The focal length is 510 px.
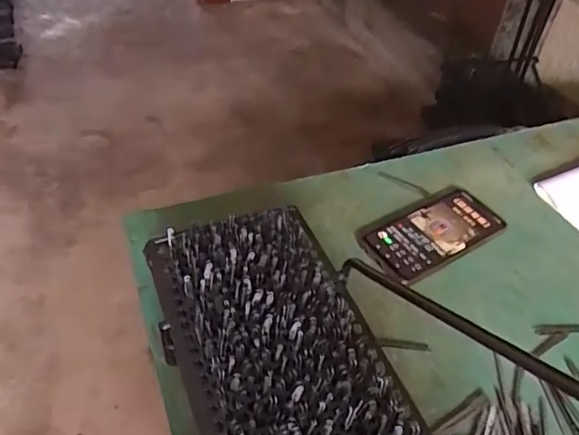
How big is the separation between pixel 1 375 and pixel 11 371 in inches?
0.89

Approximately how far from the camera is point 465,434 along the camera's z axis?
40.9cm

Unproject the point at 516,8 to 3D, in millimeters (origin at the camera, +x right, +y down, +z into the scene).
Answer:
(619, -570, 1398)

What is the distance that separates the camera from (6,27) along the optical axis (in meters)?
2.274

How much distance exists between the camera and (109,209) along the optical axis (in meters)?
1.549

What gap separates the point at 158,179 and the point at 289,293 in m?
1.364

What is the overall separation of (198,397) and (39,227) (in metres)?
1.278

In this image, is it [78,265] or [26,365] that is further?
[78,265]

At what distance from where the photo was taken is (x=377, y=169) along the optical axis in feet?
2.101

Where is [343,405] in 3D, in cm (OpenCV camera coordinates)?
(3.5, 12.4, 33.7)

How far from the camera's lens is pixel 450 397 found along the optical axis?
1.423 ft

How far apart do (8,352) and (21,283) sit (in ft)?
0.592

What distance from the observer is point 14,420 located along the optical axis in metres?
1.008

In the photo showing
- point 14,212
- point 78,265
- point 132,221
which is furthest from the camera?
point 14,212

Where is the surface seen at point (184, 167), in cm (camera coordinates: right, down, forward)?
(-34.7, -16.5, 168.3)

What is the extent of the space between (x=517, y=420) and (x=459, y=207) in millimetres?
244

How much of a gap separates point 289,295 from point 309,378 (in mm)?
69

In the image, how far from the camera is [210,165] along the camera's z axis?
5.552 ft

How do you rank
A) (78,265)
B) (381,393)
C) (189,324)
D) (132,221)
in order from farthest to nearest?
(78,265), (132,221), (189,324), (381,393)

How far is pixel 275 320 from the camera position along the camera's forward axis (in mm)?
376

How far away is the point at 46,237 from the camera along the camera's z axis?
1.455 meters

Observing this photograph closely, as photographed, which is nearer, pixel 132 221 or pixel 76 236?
pixel 132 221
